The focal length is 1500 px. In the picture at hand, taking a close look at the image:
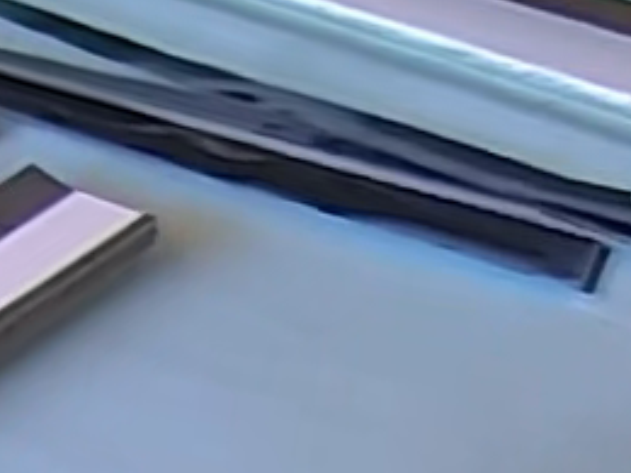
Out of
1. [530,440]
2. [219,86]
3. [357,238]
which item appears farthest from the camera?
[219,86]

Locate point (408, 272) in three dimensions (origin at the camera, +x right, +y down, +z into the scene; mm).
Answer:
(50, 19, 798)

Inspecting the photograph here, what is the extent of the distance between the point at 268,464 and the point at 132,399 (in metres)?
0.074

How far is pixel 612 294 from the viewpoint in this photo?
32.03 inches

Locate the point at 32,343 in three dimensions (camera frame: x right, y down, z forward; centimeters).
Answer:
(-13.8, 5.2, 73.6)

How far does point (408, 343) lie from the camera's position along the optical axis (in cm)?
76.1

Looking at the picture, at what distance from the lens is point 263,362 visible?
751mm

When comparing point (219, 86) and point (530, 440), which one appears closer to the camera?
point (530, 440)

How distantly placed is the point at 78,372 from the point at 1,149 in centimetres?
21.6

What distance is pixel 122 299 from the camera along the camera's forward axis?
0.777 meters

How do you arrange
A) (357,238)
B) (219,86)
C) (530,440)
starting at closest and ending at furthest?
(530,440) < (357,238) < (219,86)

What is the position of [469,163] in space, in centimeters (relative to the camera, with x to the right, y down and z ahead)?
(9.2, -4.4, 89.5)

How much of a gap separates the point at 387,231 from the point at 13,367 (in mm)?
221

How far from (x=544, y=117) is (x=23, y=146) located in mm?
334

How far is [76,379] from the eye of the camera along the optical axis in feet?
2.383

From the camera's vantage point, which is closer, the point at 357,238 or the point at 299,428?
the point at 299,428

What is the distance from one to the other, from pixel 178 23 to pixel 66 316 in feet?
1.220

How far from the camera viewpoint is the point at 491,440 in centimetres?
71.7

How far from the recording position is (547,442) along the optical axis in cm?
71.8

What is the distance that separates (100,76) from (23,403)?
32.3 centimetres

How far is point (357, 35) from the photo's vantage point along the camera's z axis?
1.067 meters

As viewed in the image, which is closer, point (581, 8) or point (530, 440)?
point (530, 440)

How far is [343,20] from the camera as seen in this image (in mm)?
1080
